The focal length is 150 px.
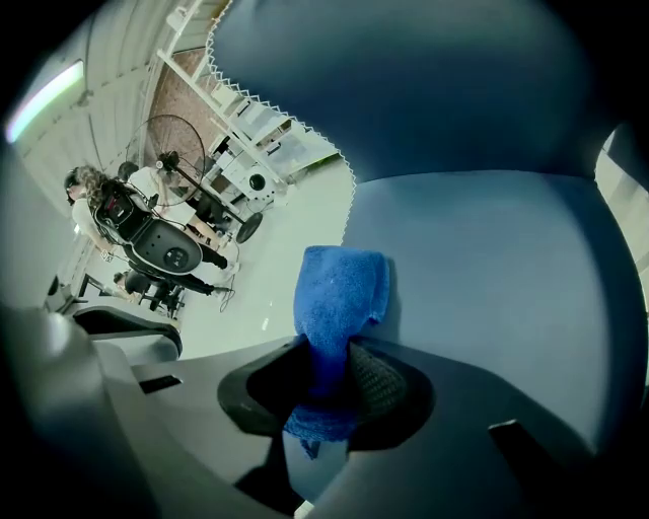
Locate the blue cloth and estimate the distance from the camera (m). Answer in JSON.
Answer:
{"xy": [342, 289], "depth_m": 0.109}

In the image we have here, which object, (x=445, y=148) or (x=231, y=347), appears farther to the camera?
(x=231, y=347)

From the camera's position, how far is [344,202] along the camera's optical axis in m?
0.995

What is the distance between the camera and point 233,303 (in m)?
1.129

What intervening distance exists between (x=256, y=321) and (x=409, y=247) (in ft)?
3.275

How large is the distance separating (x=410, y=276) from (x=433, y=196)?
10.3cm

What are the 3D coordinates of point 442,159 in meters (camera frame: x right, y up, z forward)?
(0.142, 0.124, 0.135)

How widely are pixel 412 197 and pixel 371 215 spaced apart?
0.181ft

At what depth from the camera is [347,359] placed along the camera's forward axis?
0.101 m

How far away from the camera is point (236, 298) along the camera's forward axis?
44.59 inches

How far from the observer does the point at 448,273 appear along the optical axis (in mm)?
115

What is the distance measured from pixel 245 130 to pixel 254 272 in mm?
1334

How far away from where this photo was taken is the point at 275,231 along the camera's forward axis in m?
1.287

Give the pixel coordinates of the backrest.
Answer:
(426,82)

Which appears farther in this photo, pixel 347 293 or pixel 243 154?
pixel 243 154

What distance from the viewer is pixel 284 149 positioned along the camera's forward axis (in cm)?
115.2

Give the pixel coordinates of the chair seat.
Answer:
(497, 275)

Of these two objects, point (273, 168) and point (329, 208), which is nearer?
point (329, 208)

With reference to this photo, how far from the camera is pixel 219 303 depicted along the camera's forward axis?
125.6 cm

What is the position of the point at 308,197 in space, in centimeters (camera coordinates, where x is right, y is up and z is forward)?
(-13.3, 58.1, 127.4)
